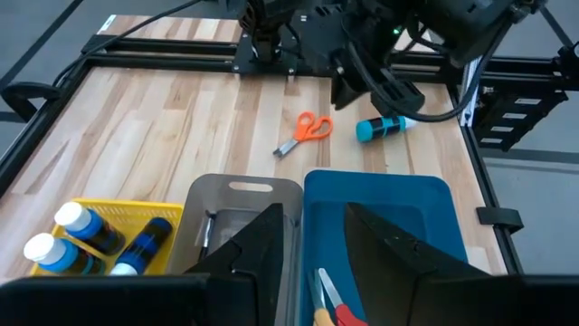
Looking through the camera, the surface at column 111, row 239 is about 14.4 inches away.
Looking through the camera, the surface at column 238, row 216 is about 16.4 inches away.
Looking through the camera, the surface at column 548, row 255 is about 48.1 inches away.
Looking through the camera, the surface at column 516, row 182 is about 56.3 inches away.
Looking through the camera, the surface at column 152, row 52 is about 24.5 inches away.
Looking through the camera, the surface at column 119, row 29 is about 26.5 inches away.
